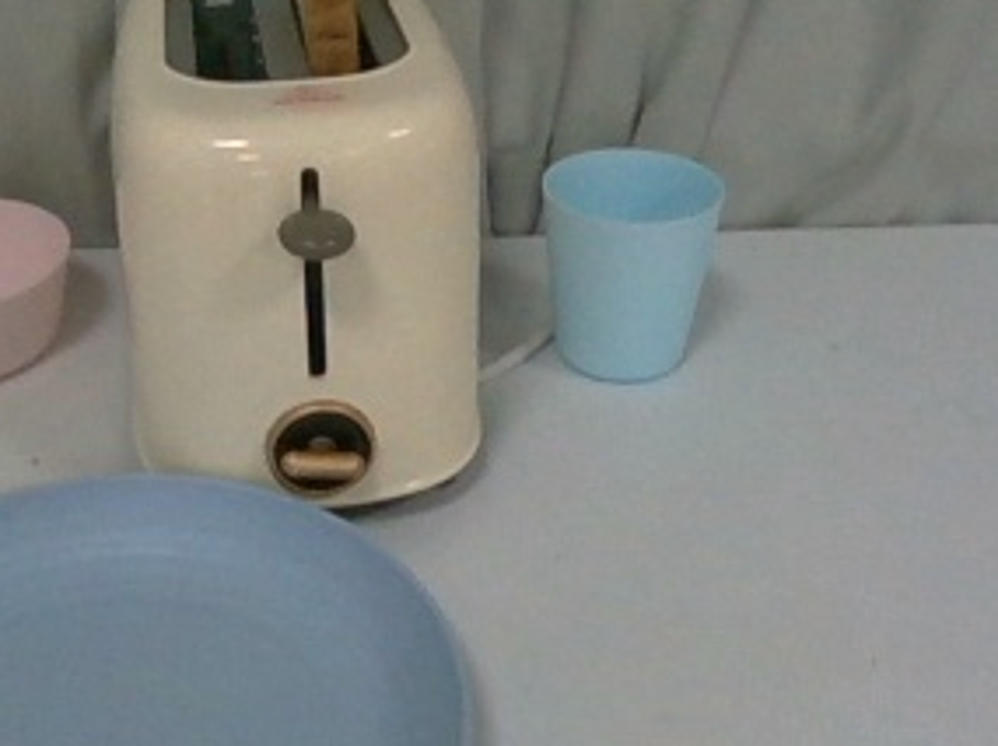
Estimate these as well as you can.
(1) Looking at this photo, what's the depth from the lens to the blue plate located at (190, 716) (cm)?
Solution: 44.2cm.
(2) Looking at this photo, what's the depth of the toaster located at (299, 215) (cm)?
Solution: 45.6cm.
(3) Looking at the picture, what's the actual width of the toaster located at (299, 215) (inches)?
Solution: 5.0in.
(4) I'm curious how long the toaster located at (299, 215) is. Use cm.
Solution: 17.7cm.
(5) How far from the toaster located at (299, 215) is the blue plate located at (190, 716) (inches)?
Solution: 6.5in.
